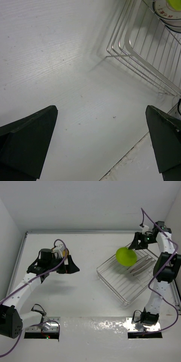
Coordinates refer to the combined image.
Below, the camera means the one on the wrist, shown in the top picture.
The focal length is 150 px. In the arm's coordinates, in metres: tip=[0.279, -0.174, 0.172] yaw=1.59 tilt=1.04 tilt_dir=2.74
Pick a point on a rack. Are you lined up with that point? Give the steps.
Rack: at (150, 56)
Going straight down, the gripper lands at: (53, 102)
Error right in the image: about 0.296 m
Error up in the image: about 0.134 m
Image right, in the arm's axes = (cos(yaw), sin(yaw)) = (cos(1.59), sin(1.59)) = (-0.019, 1.000)
Image up, in the arm's axes = (-sin(yaw), cos(yaw)) = (-1.000, -0.019)
Move = error right * image right + error up * image up = 0.296 * (-0.019, 1.000) + 0.134 * (-1.000, -0.019) = (-0.140, 0.293) m
Goal = tip + move = (0.279, -0.174) + (-0.140, 0.293) = (0.139, 0.119) m
Distance to move = sqrt((-0.140)^2 + 0.293^2) = 0.325 m
Lined up (within 0.02 m)? 0.325 >= 0.02, so no
